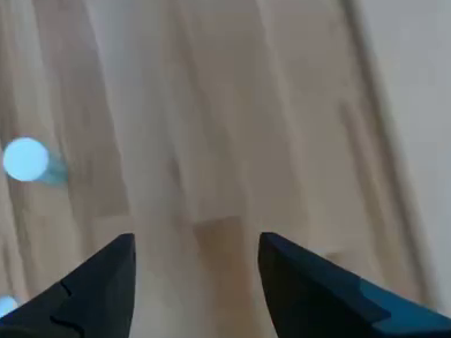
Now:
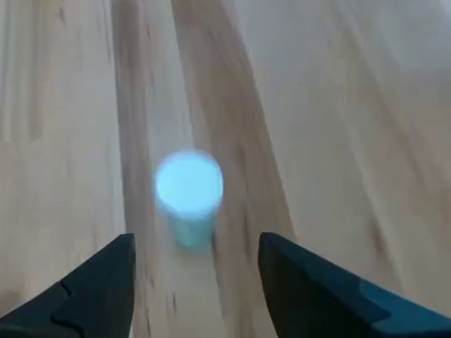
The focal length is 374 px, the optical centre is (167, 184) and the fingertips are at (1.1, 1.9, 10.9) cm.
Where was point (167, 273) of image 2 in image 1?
[37, 203]
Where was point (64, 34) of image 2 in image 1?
out of view
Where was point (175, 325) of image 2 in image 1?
[46, 235]
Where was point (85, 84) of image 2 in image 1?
out of view
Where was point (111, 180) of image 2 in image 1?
out of view
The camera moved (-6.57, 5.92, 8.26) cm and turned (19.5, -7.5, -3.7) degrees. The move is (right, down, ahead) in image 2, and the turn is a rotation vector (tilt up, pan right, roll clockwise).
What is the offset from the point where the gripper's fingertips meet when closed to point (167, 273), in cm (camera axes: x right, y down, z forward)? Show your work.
Match in image 1: (37, 203)
Lens distortion: small
Without the rotation = (37, 203) rotated by (-19.5, 7.5, 3.7) degrees = (77, 327)
Disparity in x = 77 - 167 = -90 px
Pixels from centre = 77 - 167 = -90 px
Depth = (focal length · move right - pixels from centre · move ahead) / disparity = (374 · (-6.57) - (-90) · 8.26) / (-90) = (-2457.18 - (-743.4)) / (-90) = -1713.78 / (-90) = 19.0 cm
Right of the camera = (x - centre x) · depth / focal length = (167 - 167) · 19.0 / 374 = 0.0 cm
Down from the camera = (y - centre y) · depth / focal length = (273 - 184) · 19.0 / 374 = 4.5 cm
From the fingertips = (right, down, depth) - fingertips = (0.0, 4.5, 19.0) - (1.1, 1.9, 10.9) = (-1.1, 2.6, 8.1) cm
If I closed now, would that point be between the fingertips? no
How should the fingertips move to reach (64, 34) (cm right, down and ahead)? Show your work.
Match in image 1: out of view, so can't triangulate
Estimated depth ≈ 26.6 cm
Right of the camera ≈ -7.4 cm
Down from the camera ≈ -10.8 cm
From the fingertips = (right, down, depth) - fingertips = (-7.4, -10.8, 26.6) - (1.1, 1.9, 10.9) = (-8.5, -12.7, 15.7) cm
If I closed now, would that point be between the fingertips? no
